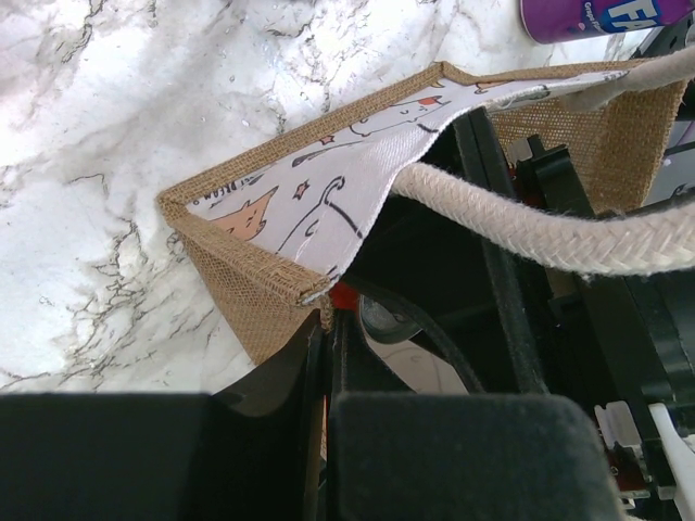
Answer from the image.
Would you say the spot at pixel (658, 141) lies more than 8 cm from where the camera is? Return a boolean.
true
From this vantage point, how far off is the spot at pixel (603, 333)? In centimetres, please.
9.6 cm
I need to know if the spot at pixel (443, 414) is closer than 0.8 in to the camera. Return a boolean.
false
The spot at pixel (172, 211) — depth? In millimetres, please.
223 mm
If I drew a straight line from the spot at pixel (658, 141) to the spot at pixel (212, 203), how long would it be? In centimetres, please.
21.9 cm
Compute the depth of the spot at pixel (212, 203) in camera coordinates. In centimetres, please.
23.1 cm
